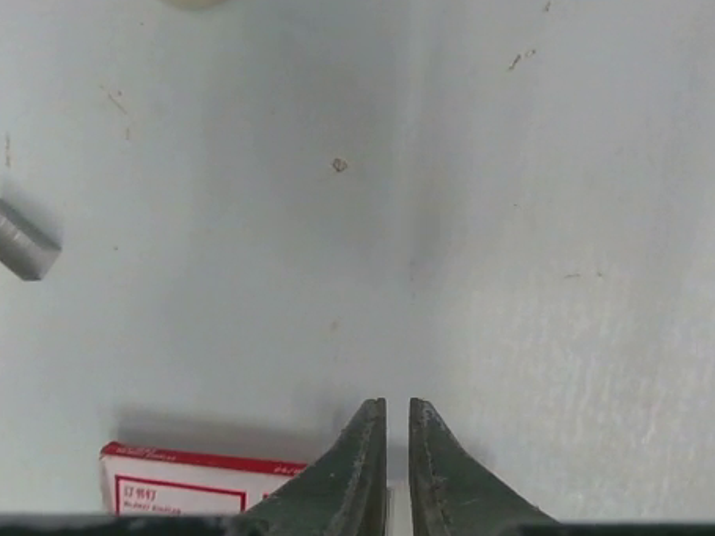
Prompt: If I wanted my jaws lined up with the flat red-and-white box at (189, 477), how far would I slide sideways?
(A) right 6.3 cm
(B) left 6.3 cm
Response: (B)

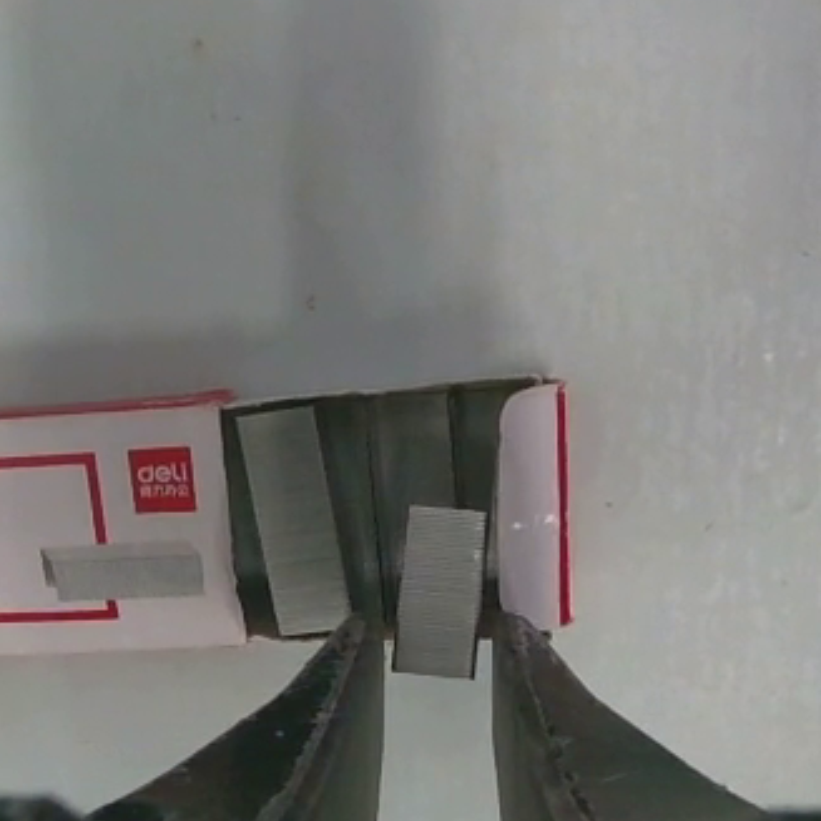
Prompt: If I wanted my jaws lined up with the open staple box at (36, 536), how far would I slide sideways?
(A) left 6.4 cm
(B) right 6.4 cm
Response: (A)

